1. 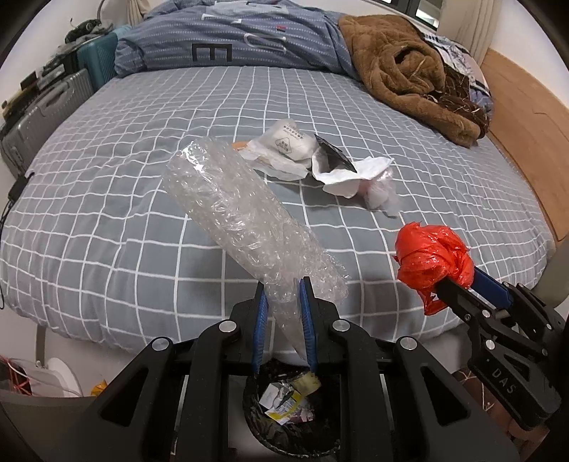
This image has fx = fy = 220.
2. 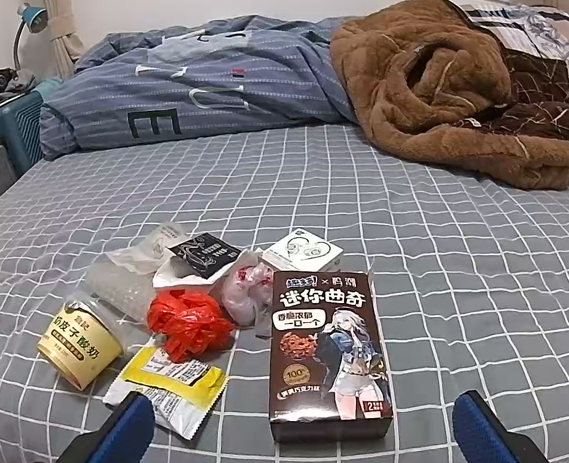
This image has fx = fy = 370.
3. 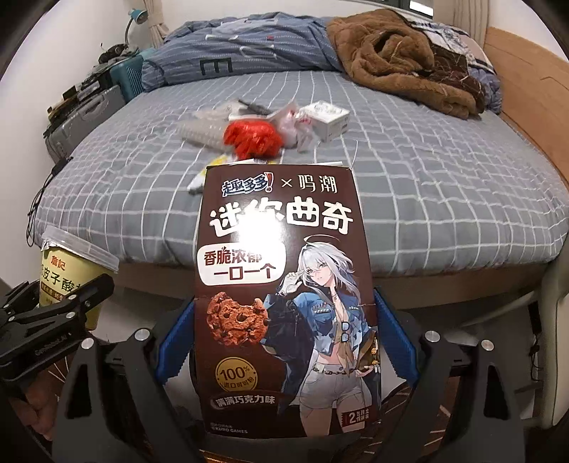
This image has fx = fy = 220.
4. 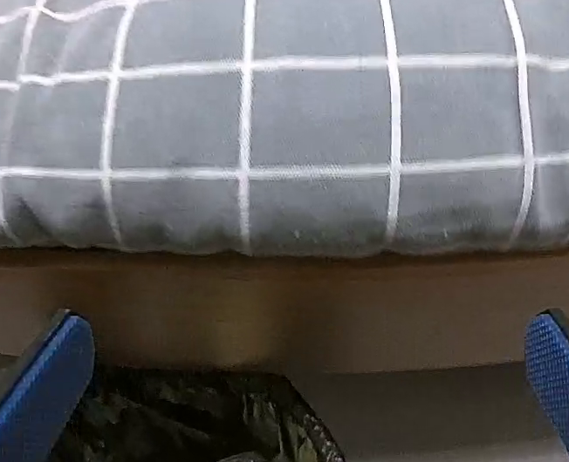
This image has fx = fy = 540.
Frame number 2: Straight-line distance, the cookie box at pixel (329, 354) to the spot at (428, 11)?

About 41.7 inches, straight-line.

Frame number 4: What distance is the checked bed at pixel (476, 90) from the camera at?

Estimated at 6.8 inches.

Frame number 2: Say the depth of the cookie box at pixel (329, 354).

Maybe 10.7 inches.

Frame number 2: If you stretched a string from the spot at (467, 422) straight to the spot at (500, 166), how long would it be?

That's roughly 25.9 inches.

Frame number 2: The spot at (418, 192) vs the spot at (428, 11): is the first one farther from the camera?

no

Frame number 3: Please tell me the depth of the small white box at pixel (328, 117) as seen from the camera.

Around 12.9 inches.

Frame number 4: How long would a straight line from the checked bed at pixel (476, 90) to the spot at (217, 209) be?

They're about 3.9 inches apart.

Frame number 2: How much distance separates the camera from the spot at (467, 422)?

Its depth is about 3.5 inches.

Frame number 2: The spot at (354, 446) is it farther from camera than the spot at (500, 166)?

no

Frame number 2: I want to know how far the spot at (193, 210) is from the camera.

Depth: 24.1 inches.

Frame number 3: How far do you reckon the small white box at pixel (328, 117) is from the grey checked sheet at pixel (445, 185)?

Looks like 8.7 inches.

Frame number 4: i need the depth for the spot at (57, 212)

7.4 inches or so.

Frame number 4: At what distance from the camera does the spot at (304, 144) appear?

Somewhere near 6.9 inches.

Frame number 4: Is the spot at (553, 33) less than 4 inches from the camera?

no

